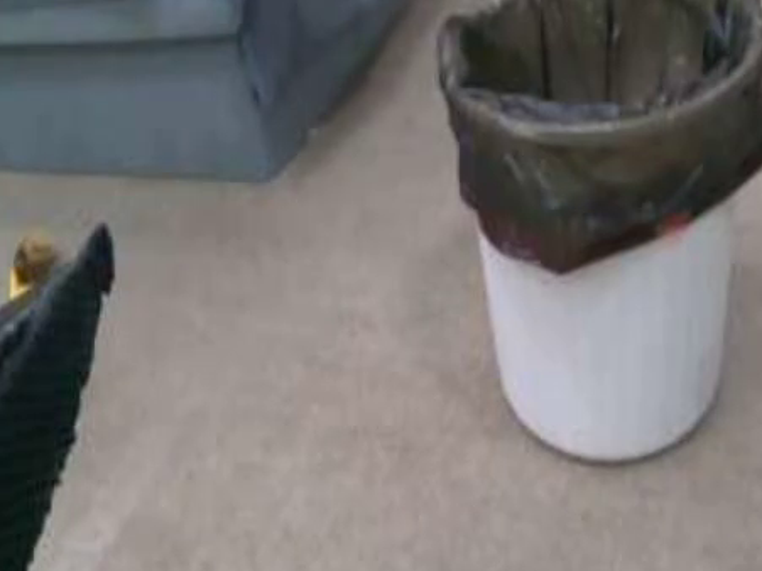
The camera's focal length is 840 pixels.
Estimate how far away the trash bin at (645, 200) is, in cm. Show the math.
Real span ≈ 19.4 cm
Endpoints: (480, 230), (742, 183)
Span in the image = √((742 − 480)² + (230 − 183)²) = 266 px
Distance = focal length × real span ÷ span in the image = 840 × 19.4 ÷ 266 = 61.3 cm
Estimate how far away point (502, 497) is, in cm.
68.7
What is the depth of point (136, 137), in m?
1.221
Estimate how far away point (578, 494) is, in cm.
67.5
